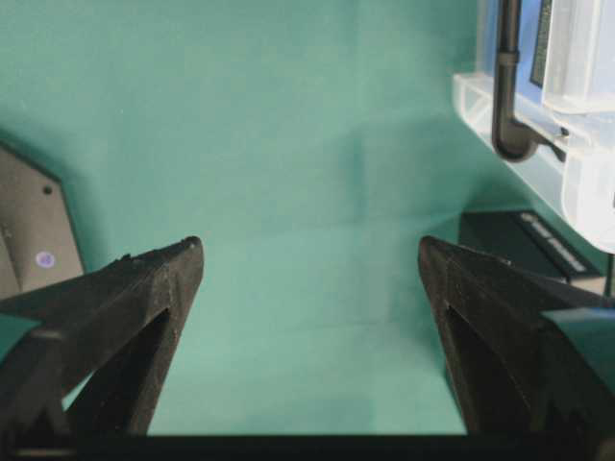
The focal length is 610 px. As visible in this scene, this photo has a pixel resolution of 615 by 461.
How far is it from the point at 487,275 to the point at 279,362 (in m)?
0.342

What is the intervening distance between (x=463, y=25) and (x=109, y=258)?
26.4cm

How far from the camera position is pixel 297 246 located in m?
0.410

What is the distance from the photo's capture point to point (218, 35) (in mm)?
347

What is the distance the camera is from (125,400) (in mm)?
127

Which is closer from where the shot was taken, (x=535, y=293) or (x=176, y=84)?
(x=535, y=293)

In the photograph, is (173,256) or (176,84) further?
(176,84)

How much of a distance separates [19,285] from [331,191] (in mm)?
205

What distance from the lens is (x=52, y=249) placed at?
0.374 m

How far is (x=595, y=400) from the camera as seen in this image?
0.289 feet

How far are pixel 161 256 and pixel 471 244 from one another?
29.2 centimetres

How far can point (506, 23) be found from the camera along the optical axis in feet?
0.885

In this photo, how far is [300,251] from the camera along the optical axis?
411 mm

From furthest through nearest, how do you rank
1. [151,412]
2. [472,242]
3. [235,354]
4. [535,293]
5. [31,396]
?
1. [235,354]
2. [472,242]
3. [151,412]
4. [535,293]
5. [31,396]

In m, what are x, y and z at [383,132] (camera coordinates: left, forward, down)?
(-0.054, 0.381, -0.058)

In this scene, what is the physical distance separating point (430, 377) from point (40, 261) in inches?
11.55

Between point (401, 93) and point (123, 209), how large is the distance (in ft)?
0.614

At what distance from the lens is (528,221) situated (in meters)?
0.399

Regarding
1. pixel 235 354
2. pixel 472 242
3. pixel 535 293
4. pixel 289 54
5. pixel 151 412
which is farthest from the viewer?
pixel 235 354

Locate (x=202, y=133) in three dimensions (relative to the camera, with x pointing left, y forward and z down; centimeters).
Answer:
(5.7, 37.0, -5.6)

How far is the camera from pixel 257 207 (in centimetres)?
39.5

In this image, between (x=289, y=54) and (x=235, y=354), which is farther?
(x=235, y=354)

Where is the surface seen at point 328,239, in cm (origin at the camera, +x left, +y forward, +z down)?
(-2.1, 41.0, 0.9)
